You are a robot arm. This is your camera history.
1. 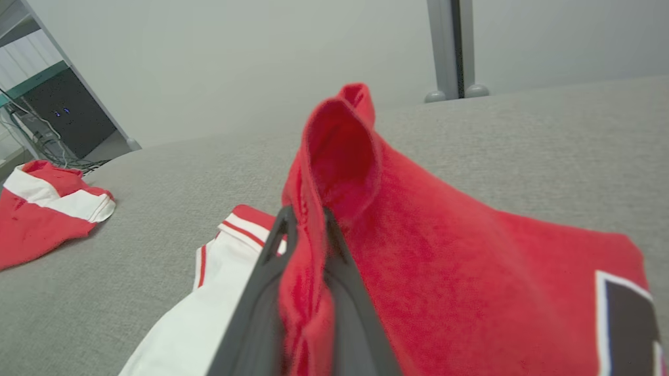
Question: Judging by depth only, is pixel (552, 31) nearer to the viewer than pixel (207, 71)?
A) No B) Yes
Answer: B

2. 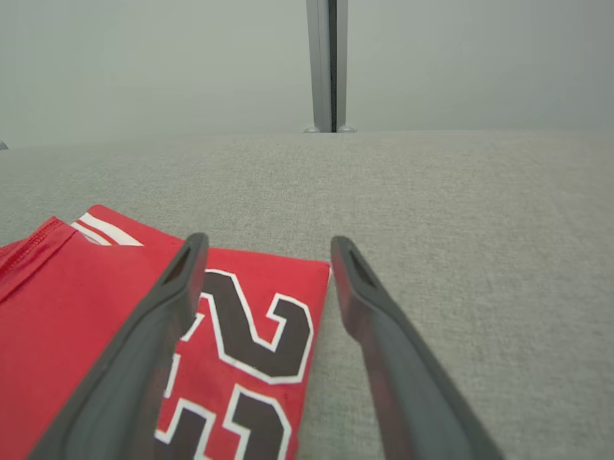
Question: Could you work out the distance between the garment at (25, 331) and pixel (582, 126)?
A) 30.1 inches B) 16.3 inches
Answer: A

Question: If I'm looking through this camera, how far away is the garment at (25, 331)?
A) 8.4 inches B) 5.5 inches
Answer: B

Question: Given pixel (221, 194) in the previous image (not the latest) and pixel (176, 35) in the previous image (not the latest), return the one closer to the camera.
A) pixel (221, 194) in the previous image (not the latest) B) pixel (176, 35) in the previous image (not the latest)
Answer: A

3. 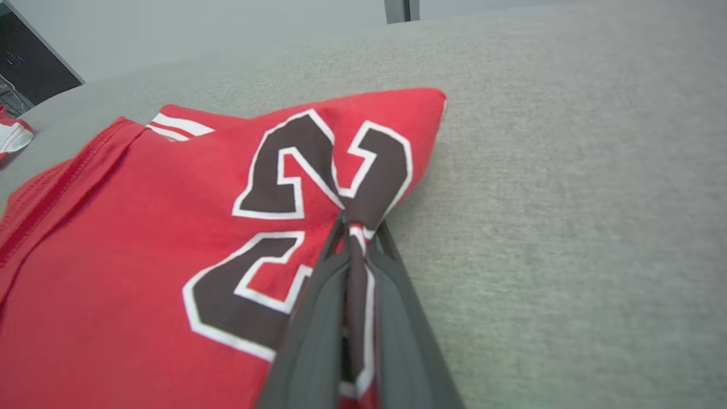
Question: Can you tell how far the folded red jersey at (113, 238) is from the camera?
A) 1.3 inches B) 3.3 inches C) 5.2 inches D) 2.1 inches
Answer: C

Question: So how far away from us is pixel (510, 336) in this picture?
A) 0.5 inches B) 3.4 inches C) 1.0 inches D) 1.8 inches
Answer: B

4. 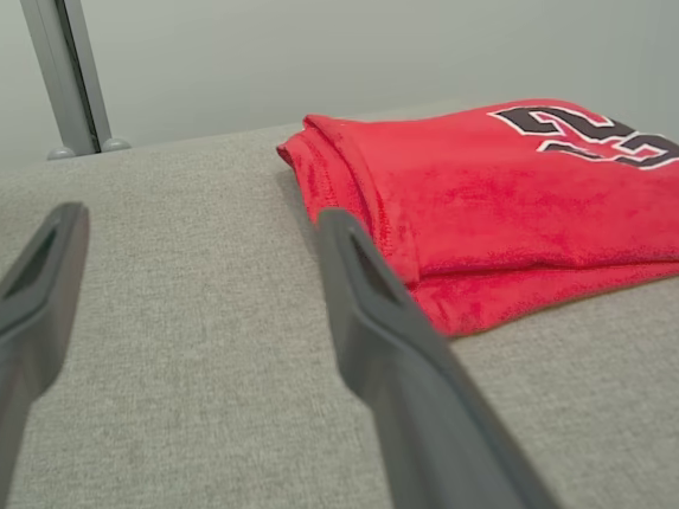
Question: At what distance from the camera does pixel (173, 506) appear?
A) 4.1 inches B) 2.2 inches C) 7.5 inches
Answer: C

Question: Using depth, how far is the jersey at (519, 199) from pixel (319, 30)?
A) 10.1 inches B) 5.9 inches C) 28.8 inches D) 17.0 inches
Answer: D

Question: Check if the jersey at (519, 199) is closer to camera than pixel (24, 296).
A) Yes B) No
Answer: B

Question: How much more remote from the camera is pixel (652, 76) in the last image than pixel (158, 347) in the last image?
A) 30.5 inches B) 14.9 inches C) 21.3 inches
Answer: C

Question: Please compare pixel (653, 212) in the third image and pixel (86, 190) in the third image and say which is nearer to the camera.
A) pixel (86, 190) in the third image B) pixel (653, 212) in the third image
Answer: B

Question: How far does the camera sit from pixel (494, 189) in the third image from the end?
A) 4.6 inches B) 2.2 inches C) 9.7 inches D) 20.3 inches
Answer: C

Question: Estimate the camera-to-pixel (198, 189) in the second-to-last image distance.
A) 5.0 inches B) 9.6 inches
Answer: A

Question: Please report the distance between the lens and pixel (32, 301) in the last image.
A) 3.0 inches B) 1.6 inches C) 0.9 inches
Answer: A

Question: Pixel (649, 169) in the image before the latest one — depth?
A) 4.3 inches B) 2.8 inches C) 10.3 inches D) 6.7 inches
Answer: A

